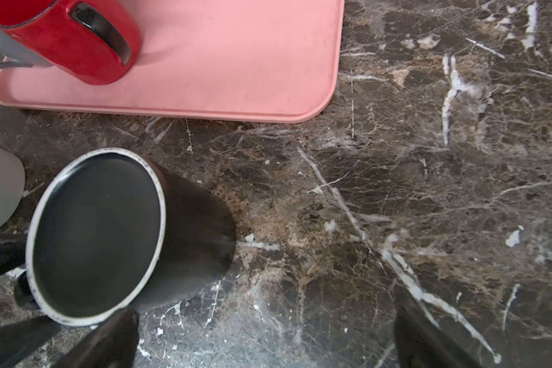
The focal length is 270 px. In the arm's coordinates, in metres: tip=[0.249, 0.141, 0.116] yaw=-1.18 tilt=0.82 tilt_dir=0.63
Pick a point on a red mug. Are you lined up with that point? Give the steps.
Red mug: pixel (89, 23)
Where the gripper would land, going straight down: (301, 294)
Error right in the image ≈ -0.144 m
Error up in the image ≈ 0.177 m
Image right, in the arm's axes = (cos(yaw), sin(yaw)) = (cos(-1.18), sin(-1.18)) = (0.381, -0.925)
Image up, in the arm's axes = (-sin(yaw), cos(yaw)) = (0.925, 0.381)
Move = error right * image right + error up * image up = -0.144 * (0.381, -0.925) + 0.177 * (0.925, 0.381) = (0.109, 0.201) m
Goal = tip + move = (0.249, 0.141) + (0.109, 0.201) = (0.358, 0.342) m
Distance to move = sqrt(0.109^2 + 0.201^2) = 0.229 m
Lined up (within 0.02 m)? 0.229 >= 0.02, so no
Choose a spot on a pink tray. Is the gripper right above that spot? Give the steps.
Pink tray: pixel (236, 14)
Where the gripper would land, going straight down: (301, 294)
Error right in the image ≈ -0.055 m
Error up in the image ≈ 0.237 m
Image right, in the arm's axes = (cos(yaw), sin(yaw)) = (cos(-1.18), sin(-1.18)) = (0.381, -0.925)
Image up, in the arm's axes = (-sin(yaw), cos(yaw)) = (0.925, 0.381)
Move = error right * image right + error up * image up = -0.055 * (0.381, -0.925) + 0.237 * (0.925, 0.381) = (0.198, 0.141) m
Goal = tip + move = (0.249, 0.141) + (0.198, 0.141) = (0.447, 0.282) m
Distance to move = sqrt(0.198^2 + 0.141^2) = 0.243 m
Lined up (within 0.02 m)? 0.243 >= 0.02, so no
